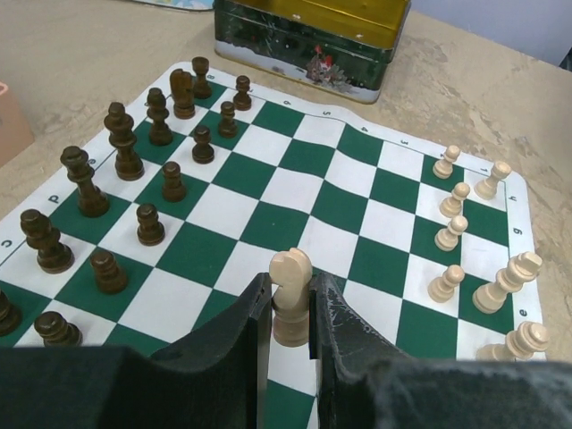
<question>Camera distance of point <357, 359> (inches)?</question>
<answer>Estimated at 2.9 in.</answer>
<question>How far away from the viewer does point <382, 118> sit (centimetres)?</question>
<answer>35.4 cm, roughly.</answer>
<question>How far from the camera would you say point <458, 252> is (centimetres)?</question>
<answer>Looks like 26.4 cm.</answer>
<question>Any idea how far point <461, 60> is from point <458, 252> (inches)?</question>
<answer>Around 11.8 in.</answer>
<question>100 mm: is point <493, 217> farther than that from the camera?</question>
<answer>yes</answer>
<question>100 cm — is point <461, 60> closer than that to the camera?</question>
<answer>yes</answer>
